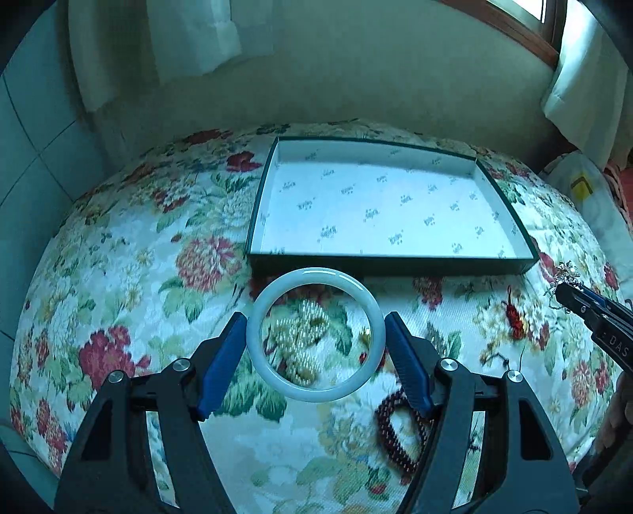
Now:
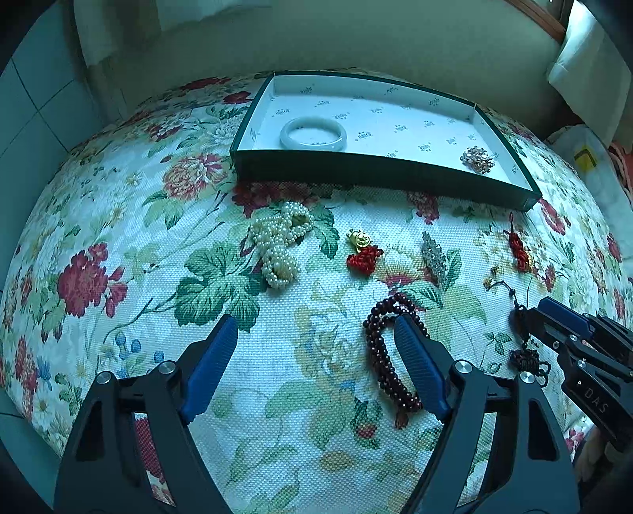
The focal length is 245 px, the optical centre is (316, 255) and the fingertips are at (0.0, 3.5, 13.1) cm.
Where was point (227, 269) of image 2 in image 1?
[253, 368]
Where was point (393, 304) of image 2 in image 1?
[400, 396]
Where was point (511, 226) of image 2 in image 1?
[509, 297]
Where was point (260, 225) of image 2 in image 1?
[281, 328]
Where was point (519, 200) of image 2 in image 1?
[518, 266]
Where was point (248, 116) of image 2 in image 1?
[258, 200]
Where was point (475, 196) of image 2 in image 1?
[476, 272]
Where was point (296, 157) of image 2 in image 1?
[309, 258]
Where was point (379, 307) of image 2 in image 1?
[389, 399]
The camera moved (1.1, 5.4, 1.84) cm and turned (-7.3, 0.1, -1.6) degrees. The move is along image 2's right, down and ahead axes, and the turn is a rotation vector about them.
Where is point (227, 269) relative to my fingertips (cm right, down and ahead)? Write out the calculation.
In image 1: (253, 368)
Lens distortion: too large to triangulate
Depth by eye ≈ 16.3 cm
Right of the camera ≈ -6.2 cm
Down from the camera ≈ 1.0 cm
From the fingertips = (right, down, depth) - fingertips = (-6.2, 1.0, 16.3) - (0.0, 3.5, 13.1) = (-6.2, -2.5, 3.2) cm
Would the fingertips close on that exact spot? no
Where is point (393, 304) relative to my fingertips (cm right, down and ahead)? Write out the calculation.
In image 1: (400, 396)
Lens distortion: too large to triangulate
Depth by eye ≈ 14.1 cm
Right of the camera ≈ 4.7 cm
Down from the camera ≈ 3.0 cm
From the fingertips = (right, down, depth) - fingertips = (4.7, 3.0, 14.1) - (0.0, 3.5, 13.1) = (4.7, -0.5, 1.0) cm
Would the fingertips close on that exact spot? maybe
